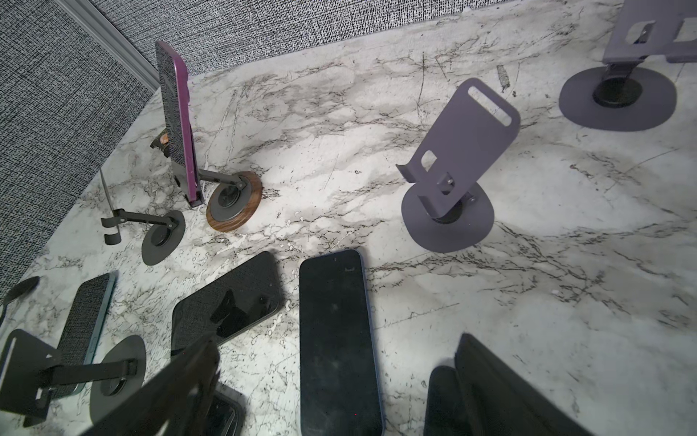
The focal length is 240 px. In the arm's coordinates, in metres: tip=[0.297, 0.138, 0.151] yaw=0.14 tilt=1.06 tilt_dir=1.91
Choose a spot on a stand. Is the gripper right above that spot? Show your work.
Stand: at (446, 205)
Going straight down, the gripper lands at: (395, 365)
Gap right in the picture ≈ 0.059 m
Gap up in the picture ≈ 0.099 m
Picture right, in the arm's axes = (cos(yaw), sin(yaw)) = (cos(0.14), sin(0.14)) = (0.990, 0.140)
Picture up, in the arm's axes = (-sin(yaw), cos(yaw)) = (-0.140, 0.990)
Move = gap right * picture right + gap up * picture up = 0.059 * (0.990, 0.140) + 0.099 * (-0.140, 0.990) = (0.045, 0.106) m
Target = tip + move = (0.297, 0.138) + (0.045, 0.106) = (0.342, 0.244) m
Length of the move = sqrt(0.045^2 + 0.106^2) = 0.115 m
Lined up (within 0.02 m)? 0.115 >= 0.02, so no
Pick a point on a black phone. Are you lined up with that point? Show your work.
Black phone: at (339, 389)
Going straight down, the gripper lands at: (395, 365)
Gap right in the picture ≈ -0.048 m
Gap up in the picture ≈ -0.017 m
Picture right, in the arm's axes = (cos(yaw), sin(yaw)) = (cos(0.14), sin(0.14)) = (0.990, 0.140)
Picture up, in the arm's axes = (-sin(yaw), cos(yaw)) = (-0.140, 0.990)
Move = gap right * picture right + gap up * picture up = -0.048 * (0.990, 0.140) + (-0.017) * (-0.140, 0.990) = (-0.045, -0.024) m
Target = tip + move = (0.297, 0.138) + (-0.045, -0.024) = (0.252, 0.114) m
Length of the move = sqrt((-0.045)^2 + (-0.024)^2) = 0.051 m
Lined up (within 0.02 m)? 0.051 >= 0.02, so no
